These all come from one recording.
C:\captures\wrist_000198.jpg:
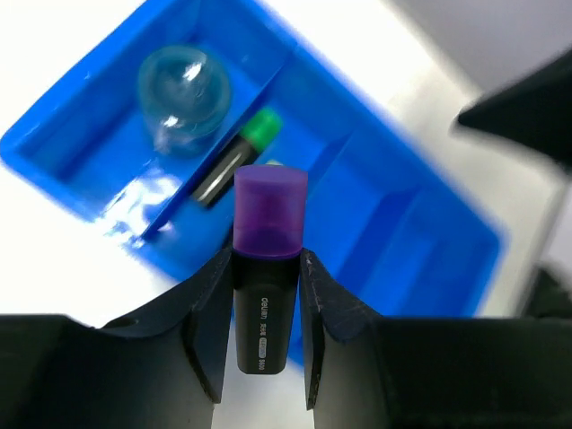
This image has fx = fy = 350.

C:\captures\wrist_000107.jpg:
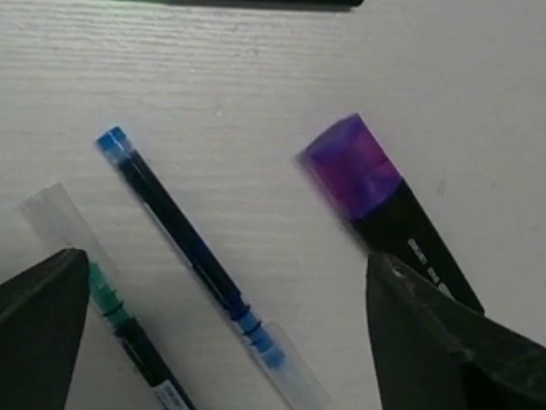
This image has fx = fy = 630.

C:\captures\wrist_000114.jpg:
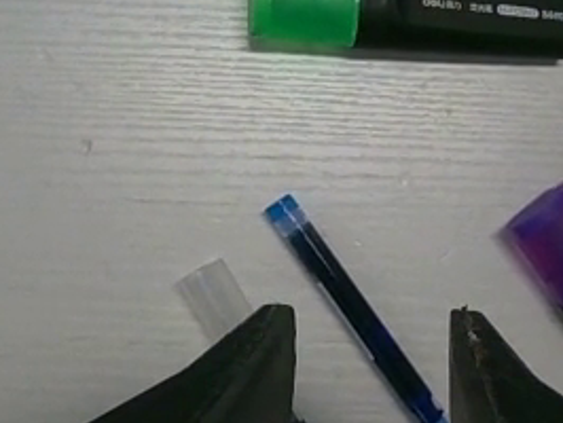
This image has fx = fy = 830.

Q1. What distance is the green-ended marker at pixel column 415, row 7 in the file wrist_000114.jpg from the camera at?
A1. Its depth is about 25.4 cm.

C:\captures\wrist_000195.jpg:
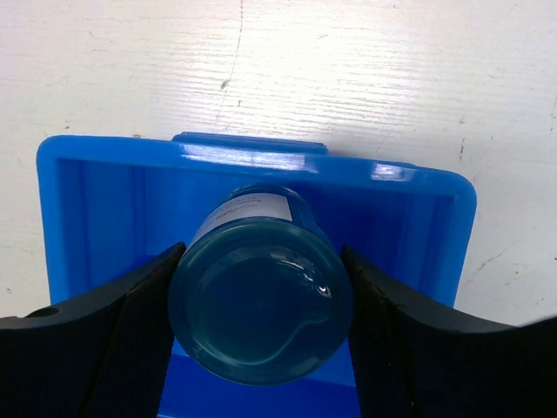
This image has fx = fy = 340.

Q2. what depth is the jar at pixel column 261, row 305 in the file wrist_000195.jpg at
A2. Roughly 11.3 cm from the viewpoint.

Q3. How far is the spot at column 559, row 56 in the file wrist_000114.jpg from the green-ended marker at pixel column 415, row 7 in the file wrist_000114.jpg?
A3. It's about 5.3 cm.

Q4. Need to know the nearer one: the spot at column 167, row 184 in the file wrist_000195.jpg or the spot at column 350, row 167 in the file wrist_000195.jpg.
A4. The spot at column 350, row 167 in the file wrist_000195.jpg, by the look of it.

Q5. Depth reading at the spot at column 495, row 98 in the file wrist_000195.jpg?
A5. Approximately 19.8 cm.

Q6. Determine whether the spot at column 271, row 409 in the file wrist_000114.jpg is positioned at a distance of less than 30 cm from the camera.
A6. yes

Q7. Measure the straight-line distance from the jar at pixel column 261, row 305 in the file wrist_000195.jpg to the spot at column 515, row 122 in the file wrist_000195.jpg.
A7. roughly 19.0 cm

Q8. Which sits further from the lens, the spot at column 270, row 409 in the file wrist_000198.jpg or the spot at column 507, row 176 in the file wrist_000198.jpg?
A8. the spot at column 507, row 176 in the file wrist_000198.jpg

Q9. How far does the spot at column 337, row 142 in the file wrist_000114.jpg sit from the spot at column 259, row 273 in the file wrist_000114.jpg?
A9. About 4.8 cm.

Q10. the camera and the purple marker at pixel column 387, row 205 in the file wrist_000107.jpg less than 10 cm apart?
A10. no

